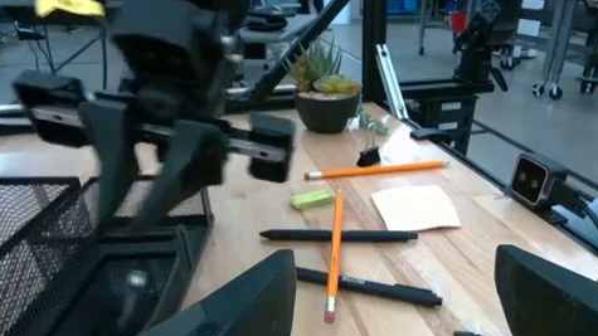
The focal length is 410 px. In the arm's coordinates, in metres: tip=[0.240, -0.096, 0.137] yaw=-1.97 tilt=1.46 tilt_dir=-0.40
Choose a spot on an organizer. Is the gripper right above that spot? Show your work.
Organizer: at (39, 268)
Going straight down, the gripper lands: below the image
Gap right in the image ≈ -0.193 m
Gap up in the image ≈ 0.101 m
Image right, in the arm's axes = (cos(yaw), sin(yaw)) = (cos(-1.97), sin(-1.97)) = (-0.389, -0.921)
Image up, in the arm's axes = (-sin(yaw), cos(yaw)) = (0.921, -0.389)
Move = gap right × image right + gap up × image up = -0.193 × (-0.389, -0.921) + 0.101 × (0.921, -0.389) = (0.168, 0.138) m
Goal = tip + move = (0.240, -0.096) + (0.168, 0.138) = (0.408, 0.042) m
Length of the move = √(0.168² + 0.138²) = 0.217 m
Lined up (within 0.02 m)? 0.217 ≥ 0.02, so no
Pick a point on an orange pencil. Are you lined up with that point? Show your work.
Orange pencil: at (332, 281)
Going straight down, the gripper lands: below the image
Gap right in the image ≈ -0.024 m
Gap up in the image ≈ 0.156 m
Image right, in the arm's axes = (cos(yaw), sin(yaw)) = (cos(-1.97), sin(-1.97)) = (-0.389, -0.921)
Image up, in the arm's axes = (-sin(yaw), cos(yaw)) = (0.921, -0.389)
Move = gap right × image right + gap up × image up = -0.024 × (-0.389, -0.921) + 0.156 × (0.921, -0.389) = (0.153, -0.039) m
Goal = tip + move = (0.240, -0.096) + (0.153, -0.039) = (0.393, -0.135) m
Length of the move = √(0.153² + (-0.039)²) = 0.158 m
Lined up (within 0.02 m)? 0.158 ≥ 0.02, so no
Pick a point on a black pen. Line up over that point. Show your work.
Black pen: at (399, 292)
Going straight down, the gripper lands: below the image
Gap right in the image ≈ 0.027 m
Gap up in the image ≈ 0.152 m
Image right, in the arm's axes = (cos(yaw), sin(yaw)) = (cos(-1.97), sin(-1.97)) = (-0.389, -0.921)
Image up, in the arm's axes = (-sin(yaw), cos(yaw)) = (0.921, -0.389)
Move = gap right × image right + gap up × image up = 0.027 × (-0.389, -0.921) + 0.152 × (0.921, -0.389) = (0.129, -0.084) m
Goal = tip + move = (0.240, -0.096) + (0.129, -0.084) = (0.369, -0.180) m
Length of the move = √(0.129² + (-0.084)²) = 0.154 m
Lined up already (within 0.02 m)? 0.154 ≥ 0.02, so no
